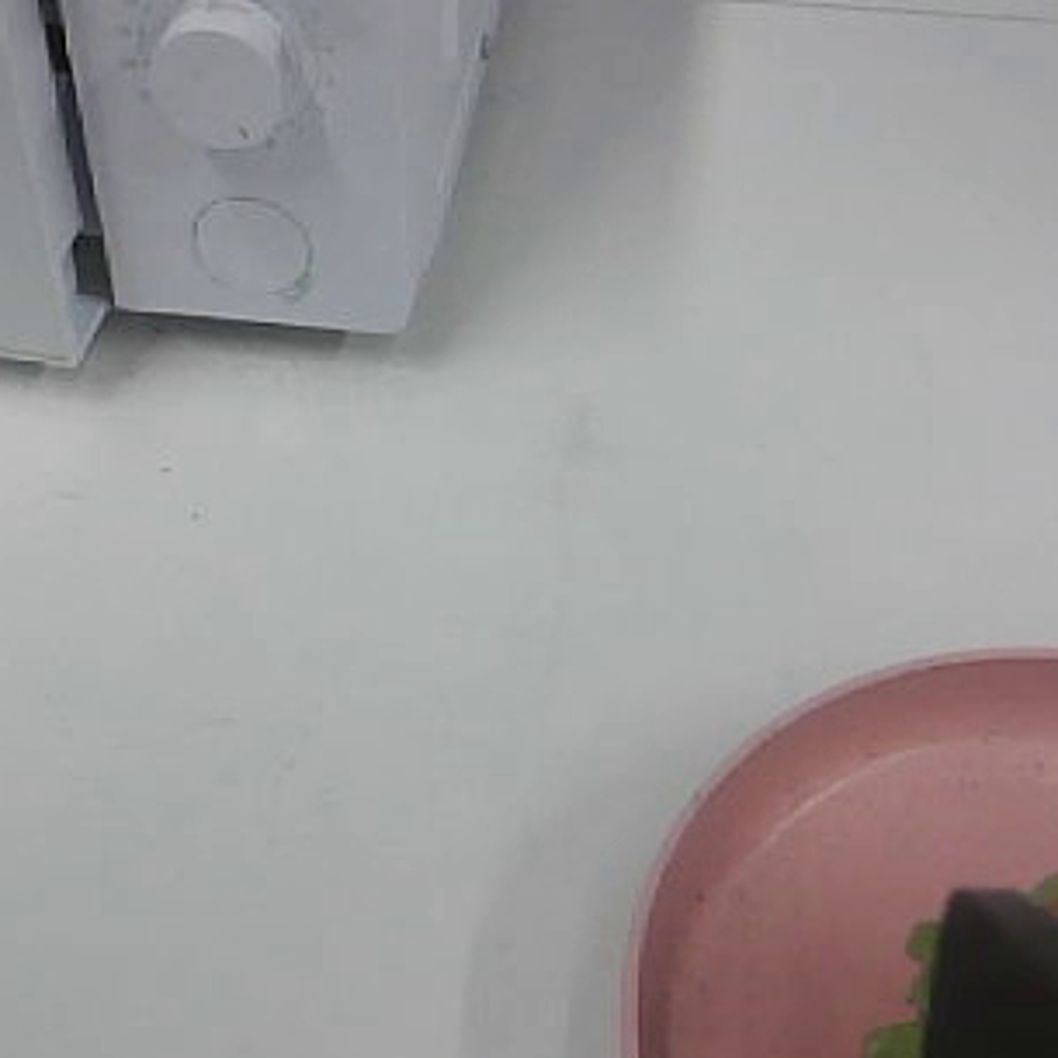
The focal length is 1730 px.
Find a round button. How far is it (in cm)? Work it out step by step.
Position in the image: (251, 248)
Edges: (195, 248), (310, 248)
Span in pixels = 310 - 195 = 115 px
Real span: about 3.4 cm
Distance = focal length * real span / span in pixels = 1730 * 3.4 / 115 = 51.1 cm
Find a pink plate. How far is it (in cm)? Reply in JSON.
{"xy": [924, 782], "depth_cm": 40.5}
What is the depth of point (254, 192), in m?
0.490
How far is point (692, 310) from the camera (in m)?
0.541
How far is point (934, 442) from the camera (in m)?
0.497
